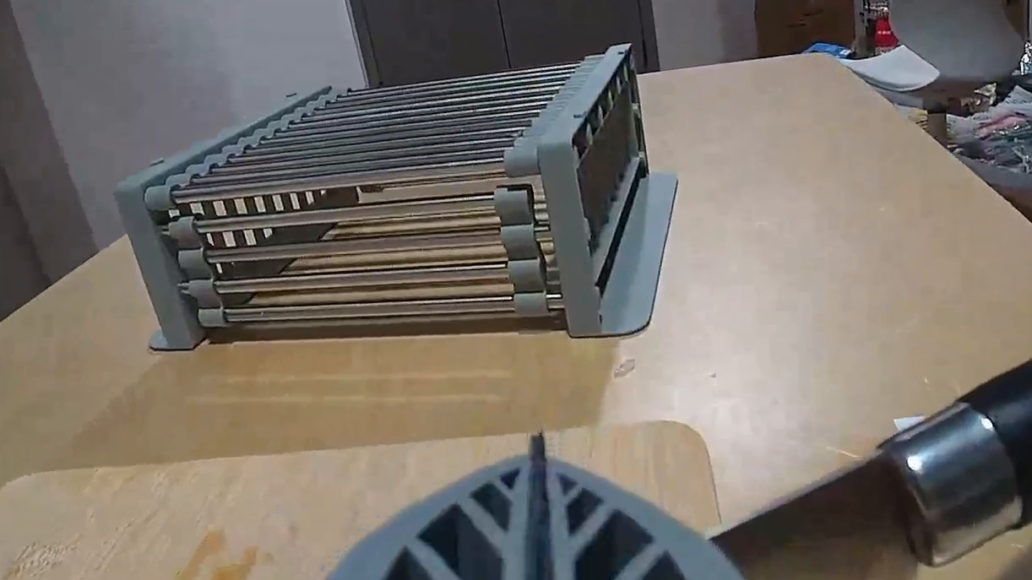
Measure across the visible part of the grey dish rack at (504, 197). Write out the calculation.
Physical size ≈ 31.4 cm
Edges: (137, 258), (674, 182)
Size in the image = √((674 - 137)² + (258 - 182)²) = 542 px
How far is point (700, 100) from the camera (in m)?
0.72
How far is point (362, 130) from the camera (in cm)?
44.6
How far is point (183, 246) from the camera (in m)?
0.39
